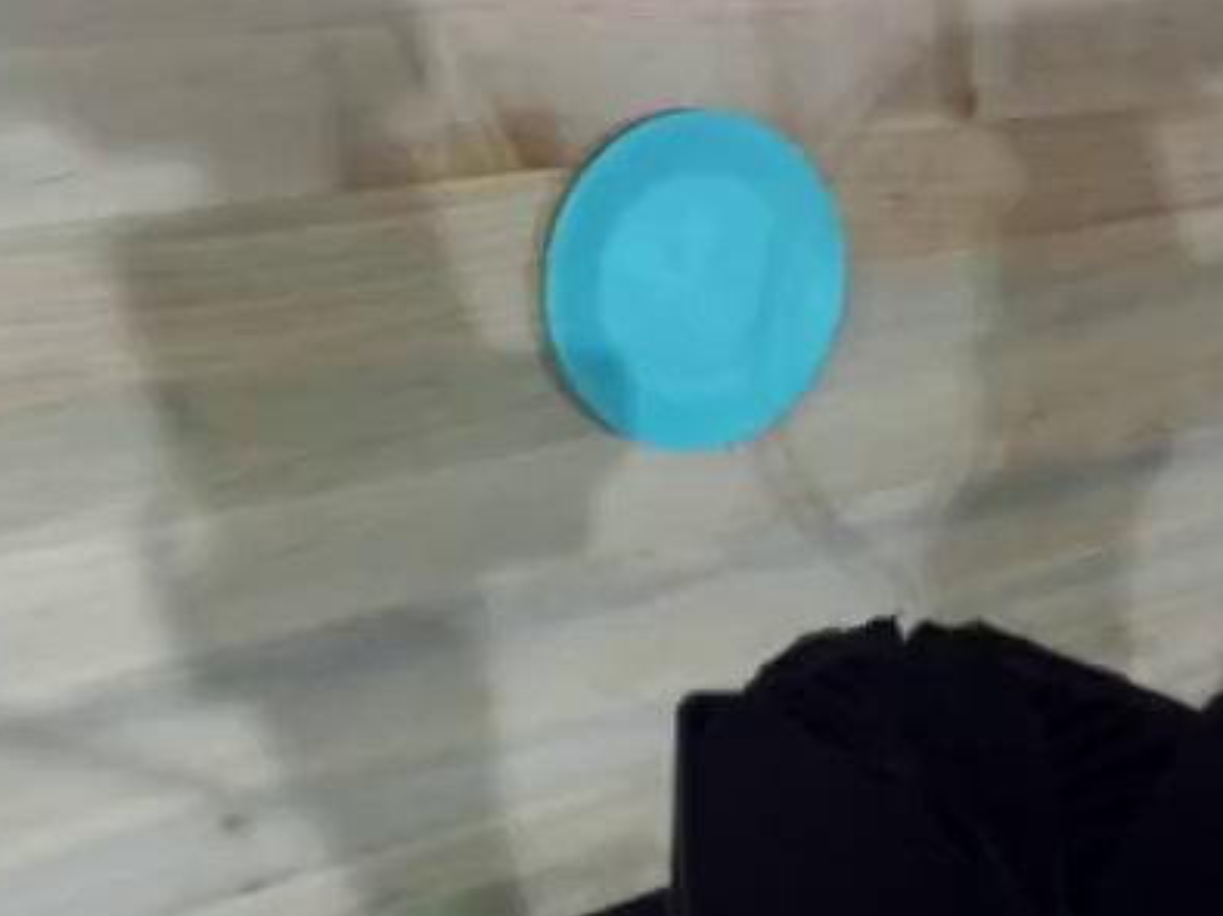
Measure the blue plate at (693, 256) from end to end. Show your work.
Actual size ≈ 11.4 cm
Endpoints: (693, 113), (693, 448)
Size in the image = 448 − 113 = 335 px
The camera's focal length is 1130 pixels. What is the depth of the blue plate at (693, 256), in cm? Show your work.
Distance = focal length × actual size / size in the image = 1130 × 11.4 / 335 = 38.5 cm
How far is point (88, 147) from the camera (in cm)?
31.9
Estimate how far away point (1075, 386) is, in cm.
48.5
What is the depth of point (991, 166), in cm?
43.6
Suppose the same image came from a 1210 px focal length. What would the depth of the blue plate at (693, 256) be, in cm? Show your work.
Distance = focal length × actual size / size in the image = 1210 × 11.4 / 335 = 41.2 cm
